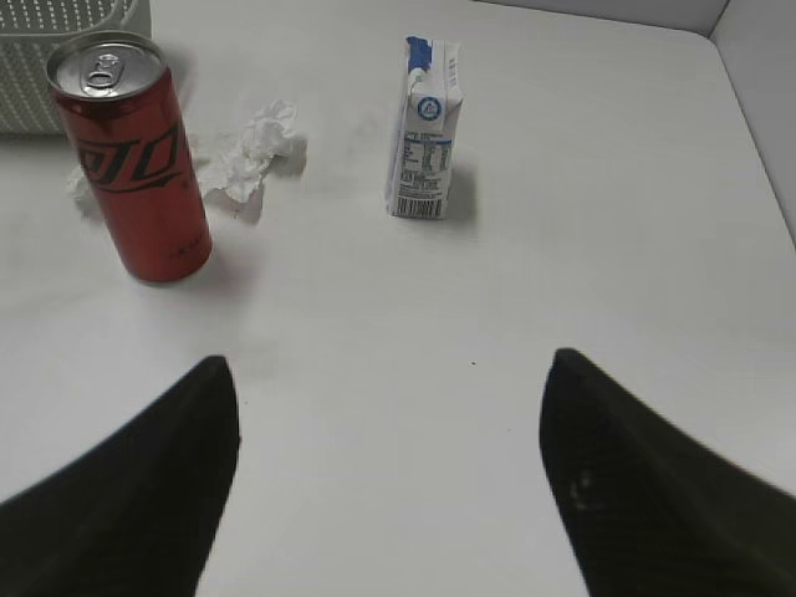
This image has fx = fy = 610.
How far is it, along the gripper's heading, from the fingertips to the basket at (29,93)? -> About 32.9 centimetres along the axis.
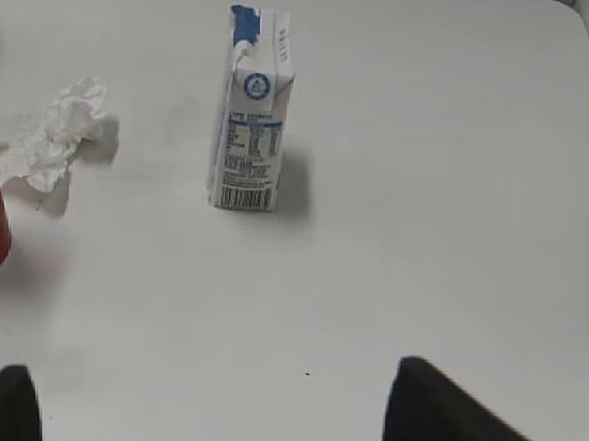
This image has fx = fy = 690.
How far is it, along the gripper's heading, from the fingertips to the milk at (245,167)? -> About 29.1 centimetres along the axis.
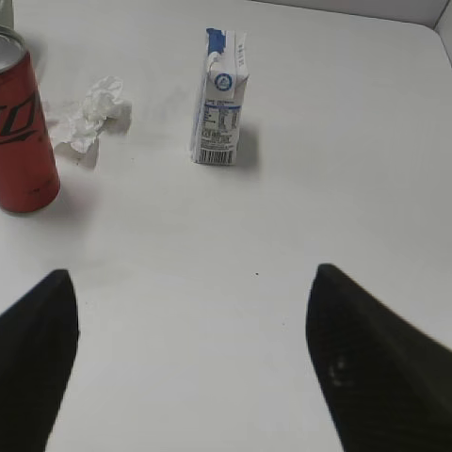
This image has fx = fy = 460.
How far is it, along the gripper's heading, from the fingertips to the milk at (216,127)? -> About 28.9 centimetres along the axis.
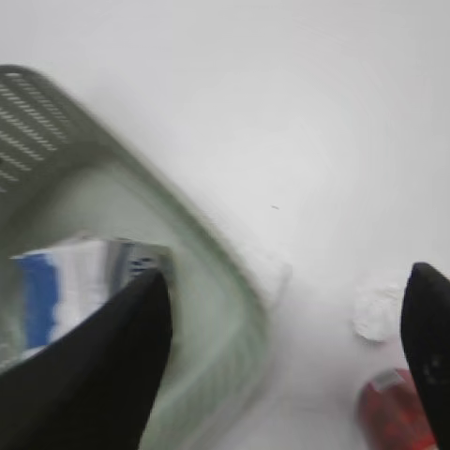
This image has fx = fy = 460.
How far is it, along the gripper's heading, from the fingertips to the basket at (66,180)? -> About 22.8 centimetres along the axis.
